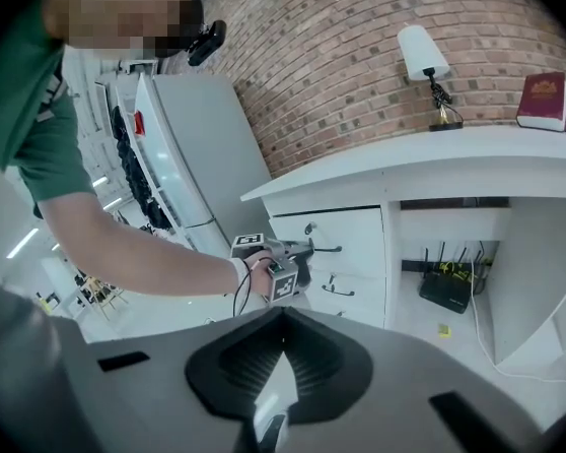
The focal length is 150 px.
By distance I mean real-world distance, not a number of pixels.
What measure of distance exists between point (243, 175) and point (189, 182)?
0.313 metres

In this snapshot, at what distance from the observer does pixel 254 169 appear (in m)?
0.899

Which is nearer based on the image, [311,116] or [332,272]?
[332,272]

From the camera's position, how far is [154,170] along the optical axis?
826mm

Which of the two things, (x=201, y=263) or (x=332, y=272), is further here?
(x=332, y=272)

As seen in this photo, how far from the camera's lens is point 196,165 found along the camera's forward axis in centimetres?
64.2

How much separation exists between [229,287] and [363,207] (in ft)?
0.949

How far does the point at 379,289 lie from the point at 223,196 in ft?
2.497

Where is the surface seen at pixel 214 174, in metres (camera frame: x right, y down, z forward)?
(-0.341, -0.263, 0.711)

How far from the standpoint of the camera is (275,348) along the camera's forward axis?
8.9cm

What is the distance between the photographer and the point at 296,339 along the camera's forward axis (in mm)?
85

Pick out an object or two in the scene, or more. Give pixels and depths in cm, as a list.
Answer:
- top drawer (357, 228): 31.4 cm

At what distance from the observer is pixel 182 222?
989mm

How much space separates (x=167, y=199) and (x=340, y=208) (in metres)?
1.149

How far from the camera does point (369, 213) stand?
281 millimetres

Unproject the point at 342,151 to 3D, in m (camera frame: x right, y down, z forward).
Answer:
(0.301, -0.381, 0.713)

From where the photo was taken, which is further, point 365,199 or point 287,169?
point 287,169

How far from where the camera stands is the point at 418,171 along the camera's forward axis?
0.632 feet
